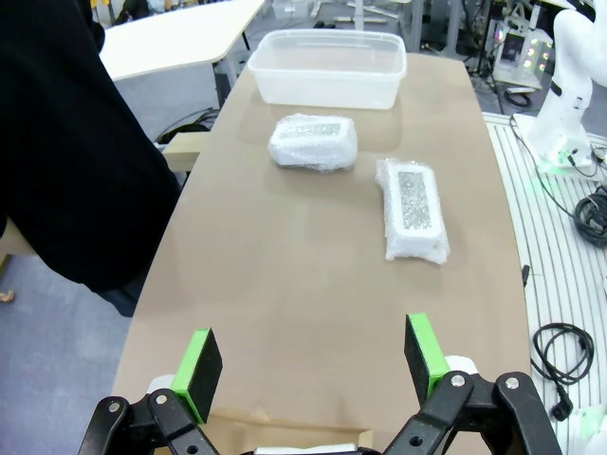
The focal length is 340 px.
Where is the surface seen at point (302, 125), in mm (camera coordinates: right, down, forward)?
(-8, -192, 600)

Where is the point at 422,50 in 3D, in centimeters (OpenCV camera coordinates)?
(85.5, -134.1, 220.3)

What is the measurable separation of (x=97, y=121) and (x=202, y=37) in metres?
0.69

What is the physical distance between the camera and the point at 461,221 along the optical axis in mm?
535

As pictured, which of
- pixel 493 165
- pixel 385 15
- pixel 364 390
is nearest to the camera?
pixel 364 390

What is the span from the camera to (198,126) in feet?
6.68

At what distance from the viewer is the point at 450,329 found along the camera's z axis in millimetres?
439

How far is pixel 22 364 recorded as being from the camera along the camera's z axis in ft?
4.31

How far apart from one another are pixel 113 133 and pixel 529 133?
1015 millimetres

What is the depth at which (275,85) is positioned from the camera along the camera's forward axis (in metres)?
0.68

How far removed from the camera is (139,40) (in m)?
1.10

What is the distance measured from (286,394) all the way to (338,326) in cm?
11.6

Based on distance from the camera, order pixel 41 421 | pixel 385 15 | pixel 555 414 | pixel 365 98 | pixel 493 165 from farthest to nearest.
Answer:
1. pixel 385 15
2. pixel 41 421
3. pixel 365 98
4. pixel 493 165
5. pixel 555 414

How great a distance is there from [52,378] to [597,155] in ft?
7.96

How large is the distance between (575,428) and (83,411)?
177.9 centimetres

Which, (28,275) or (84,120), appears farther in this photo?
(28,275)

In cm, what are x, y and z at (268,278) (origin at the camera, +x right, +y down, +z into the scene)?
(-5.6, 6.8, 50.6)

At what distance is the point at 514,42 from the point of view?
1.96 metres

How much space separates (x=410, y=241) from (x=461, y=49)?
237.9 cm

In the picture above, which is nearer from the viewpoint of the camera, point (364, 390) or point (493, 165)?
point (364, 390)

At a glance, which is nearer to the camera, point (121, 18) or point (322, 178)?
point (322, 178)

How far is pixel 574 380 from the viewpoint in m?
0.45

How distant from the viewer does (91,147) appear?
49.8 cm
